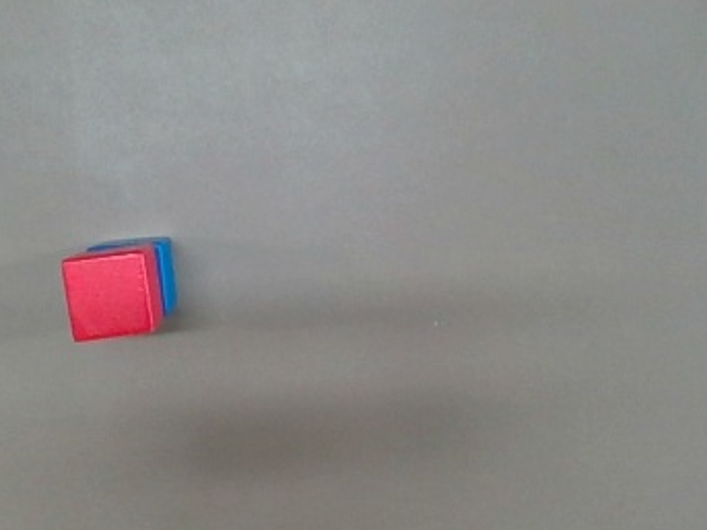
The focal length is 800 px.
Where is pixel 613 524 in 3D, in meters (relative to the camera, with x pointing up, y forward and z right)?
(-0.192, 0.603, 0.189)

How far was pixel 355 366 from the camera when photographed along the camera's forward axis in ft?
1.869

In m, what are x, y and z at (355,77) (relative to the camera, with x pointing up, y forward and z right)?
(0.126, 0.547, 0.000)

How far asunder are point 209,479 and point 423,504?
0.518 feet

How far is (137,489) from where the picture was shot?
56.4cm

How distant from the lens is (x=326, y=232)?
55.7 cm

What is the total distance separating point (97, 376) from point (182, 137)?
7.07 inches

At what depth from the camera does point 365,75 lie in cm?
54.7

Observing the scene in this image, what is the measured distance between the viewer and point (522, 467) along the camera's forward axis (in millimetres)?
591

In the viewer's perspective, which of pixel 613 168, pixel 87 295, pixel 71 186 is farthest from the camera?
pixel 613 168

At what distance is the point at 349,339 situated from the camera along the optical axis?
22.33 inches

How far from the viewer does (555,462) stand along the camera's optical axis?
0.593m

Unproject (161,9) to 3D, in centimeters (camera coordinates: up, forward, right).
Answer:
(17.1, 52.8, -12.9)

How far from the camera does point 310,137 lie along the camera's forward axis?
0.548 meters

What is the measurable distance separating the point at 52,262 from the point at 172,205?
0.094m

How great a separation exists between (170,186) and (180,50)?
0.299 ft

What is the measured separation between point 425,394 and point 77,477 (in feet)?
0.853

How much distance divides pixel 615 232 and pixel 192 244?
0.961 ft

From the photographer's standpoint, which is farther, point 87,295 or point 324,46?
point 324,46

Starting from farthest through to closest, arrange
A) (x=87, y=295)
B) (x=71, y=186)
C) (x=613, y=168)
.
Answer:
(x=613, y=168) > (x=71, y=186) > (x=87, y=295)

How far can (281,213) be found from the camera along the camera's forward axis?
0.552 metres

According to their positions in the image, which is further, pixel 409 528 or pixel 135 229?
pixel 409 528

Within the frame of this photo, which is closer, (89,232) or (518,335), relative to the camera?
(89,232)
